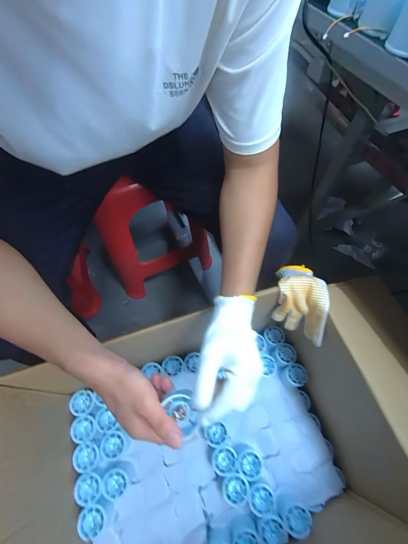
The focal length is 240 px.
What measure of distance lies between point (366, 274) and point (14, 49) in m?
1.16

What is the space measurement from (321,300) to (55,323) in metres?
0.43

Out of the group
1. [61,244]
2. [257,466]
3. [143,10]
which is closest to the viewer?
[143,10]

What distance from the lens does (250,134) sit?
323 millimetres

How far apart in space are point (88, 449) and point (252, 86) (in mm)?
720

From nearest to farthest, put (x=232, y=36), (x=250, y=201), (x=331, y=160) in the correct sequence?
(x=232, y=36)
(x=250, y=201)
(x=331, y=160)

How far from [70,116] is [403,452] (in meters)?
0.61

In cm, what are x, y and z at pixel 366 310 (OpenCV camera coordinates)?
(32.4, 7.9, 45.9)

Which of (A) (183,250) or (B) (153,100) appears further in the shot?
(A) (183,250)

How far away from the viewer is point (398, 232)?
3.095ft

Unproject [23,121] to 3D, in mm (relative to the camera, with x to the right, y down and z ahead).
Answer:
(-183, -152, 270)

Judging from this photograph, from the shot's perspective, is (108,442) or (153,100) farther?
(108,442)

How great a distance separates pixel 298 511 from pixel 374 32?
817 millimetres

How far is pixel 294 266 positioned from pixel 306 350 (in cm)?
22.7

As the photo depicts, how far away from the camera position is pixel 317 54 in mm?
427

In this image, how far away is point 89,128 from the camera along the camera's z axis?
294 mm

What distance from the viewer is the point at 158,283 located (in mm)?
975

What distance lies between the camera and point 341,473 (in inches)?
20.52

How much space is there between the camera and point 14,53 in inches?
8.52

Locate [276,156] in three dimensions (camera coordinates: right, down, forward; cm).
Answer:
(11.0, -16.9, 36.7)

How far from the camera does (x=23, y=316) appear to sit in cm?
28.5

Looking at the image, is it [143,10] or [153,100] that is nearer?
[143,10]

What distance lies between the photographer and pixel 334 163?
2.348 ft
